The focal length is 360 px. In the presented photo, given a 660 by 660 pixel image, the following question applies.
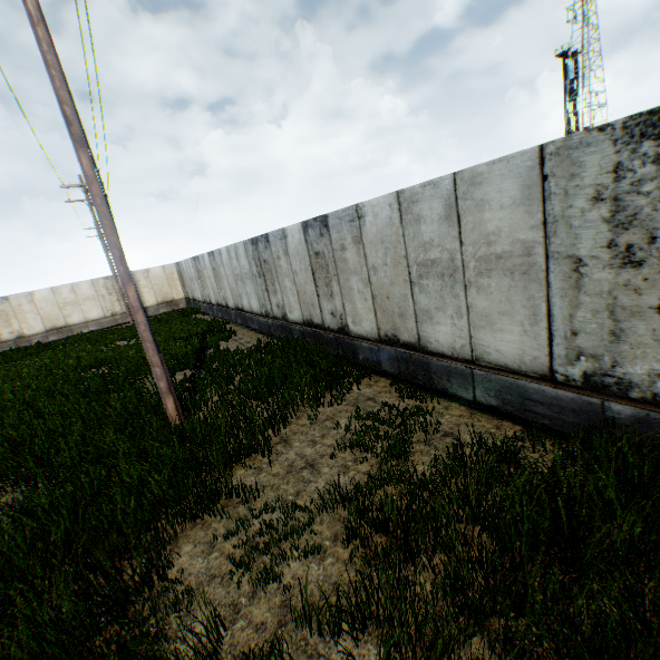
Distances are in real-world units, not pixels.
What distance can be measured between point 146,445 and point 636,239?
24.7 feet

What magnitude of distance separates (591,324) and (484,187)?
2179 millimetres

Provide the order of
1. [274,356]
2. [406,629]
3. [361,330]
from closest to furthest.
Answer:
[406,629], [361,330], [274,356]

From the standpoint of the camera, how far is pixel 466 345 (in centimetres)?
581

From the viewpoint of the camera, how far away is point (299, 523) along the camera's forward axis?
4382 millimetres

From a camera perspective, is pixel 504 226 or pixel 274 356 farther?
pixel 274 356

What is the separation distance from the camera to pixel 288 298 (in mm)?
11433

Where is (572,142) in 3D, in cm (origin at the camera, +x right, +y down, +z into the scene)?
(257, -199, 379)

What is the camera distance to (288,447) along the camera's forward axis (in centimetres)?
610

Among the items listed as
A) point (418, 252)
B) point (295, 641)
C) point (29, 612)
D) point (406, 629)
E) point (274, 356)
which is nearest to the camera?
point (406, 629)

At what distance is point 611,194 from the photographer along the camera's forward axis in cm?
363

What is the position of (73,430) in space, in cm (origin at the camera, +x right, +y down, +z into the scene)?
(-561, 221, 781)

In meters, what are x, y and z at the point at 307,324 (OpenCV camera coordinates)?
(-0.69, -0.15, 10.82)

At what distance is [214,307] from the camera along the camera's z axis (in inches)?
820

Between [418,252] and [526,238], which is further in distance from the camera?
[418,252]

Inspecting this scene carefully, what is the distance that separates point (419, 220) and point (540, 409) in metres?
3.40

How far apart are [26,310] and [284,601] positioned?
29478 millimetres

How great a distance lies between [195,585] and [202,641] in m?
0.94

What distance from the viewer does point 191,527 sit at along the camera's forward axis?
4687 mm

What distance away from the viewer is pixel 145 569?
4.18 meters

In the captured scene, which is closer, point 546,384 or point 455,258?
point 546,384

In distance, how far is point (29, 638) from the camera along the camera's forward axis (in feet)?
10.2

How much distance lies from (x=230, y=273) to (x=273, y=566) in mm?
13948
